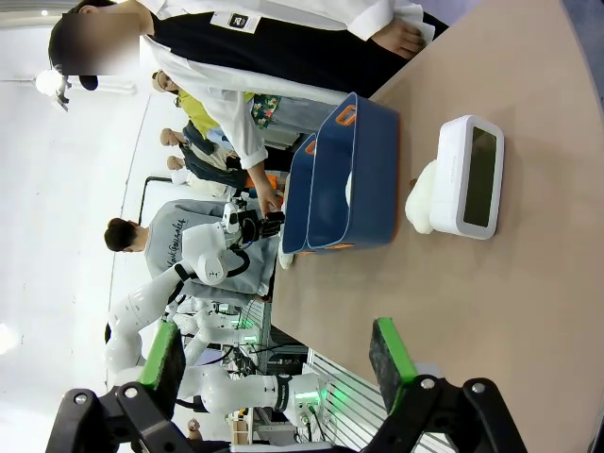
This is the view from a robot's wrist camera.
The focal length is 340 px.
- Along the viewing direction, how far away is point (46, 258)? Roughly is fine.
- About 407 cm.
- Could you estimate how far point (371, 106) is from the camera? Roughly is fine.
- Point (371, 106) sits about 57 cm away.
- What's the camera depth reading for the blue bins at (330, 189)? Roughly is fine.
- Roughly 74 cm from the viewpoint.
